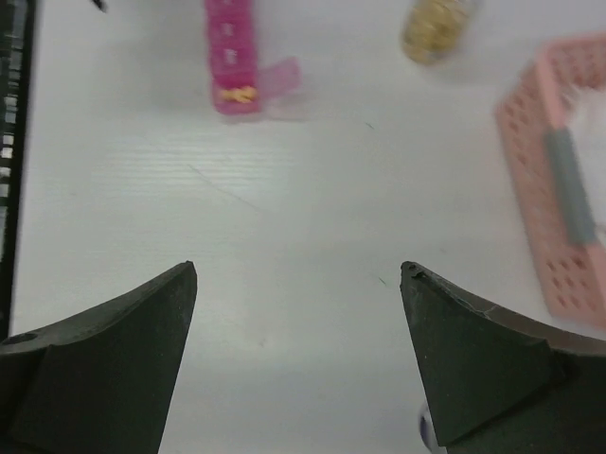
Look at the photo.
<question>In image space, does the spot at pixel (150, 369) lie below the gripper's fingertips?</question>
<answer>Yes.</answer>
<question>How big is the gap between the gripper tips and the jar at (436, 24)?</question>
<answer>The jar at (436, 24) lies roughly 25.5 centimeters from the fingertips.</answer>
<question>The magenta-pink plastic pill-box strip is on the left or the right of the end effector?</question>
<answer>Horizontally, the magenta-pink plastic pill-box strip is offset from the gripper to the left.</answer>
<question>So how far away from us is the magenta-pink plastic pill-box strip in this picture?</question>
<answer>The z-distance from the camera to the magenta-pink plastic pill-box strip is 31.8 centimeters.</answer>
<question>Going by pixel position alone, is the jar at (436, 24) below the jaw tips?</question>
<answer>No.</answer>
